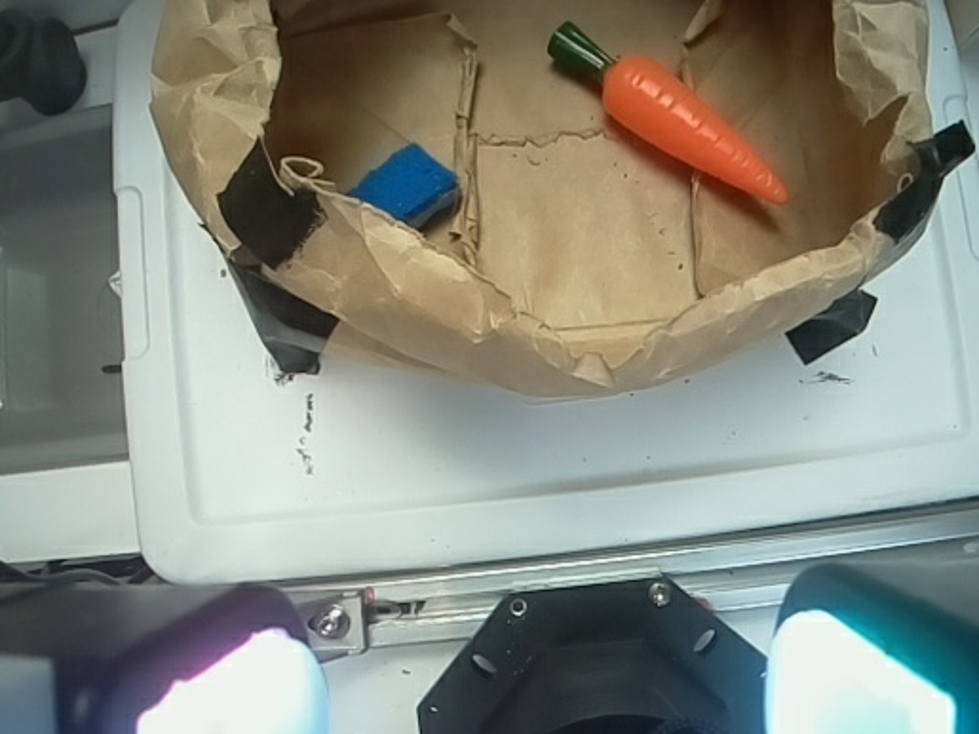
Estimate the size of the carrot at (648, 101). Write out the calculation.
Real span ≈ 12.9 cm
Edge pixels: (555, 31), (783, 202)
Span in pixels = √((783 − 555)² + (202 − 31)²) = 285 px
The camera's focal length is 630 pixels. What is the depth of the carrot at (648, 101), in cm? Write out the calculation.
Distance from the camera = focal length × real span ÷ span in pixels = 630 × 12.9 ÷ 285 = 28.5 cm
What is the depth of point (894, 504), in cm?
27.5
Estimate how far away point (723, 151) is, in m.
0.262
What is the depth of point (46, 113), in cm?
30.9
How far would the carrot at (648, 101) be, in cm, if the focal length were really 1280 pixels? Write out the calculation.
Distance from the camera = focal length × real span ÷ span in pixels = 1280 × 12.9 ÷ 285 = 57.9 cm
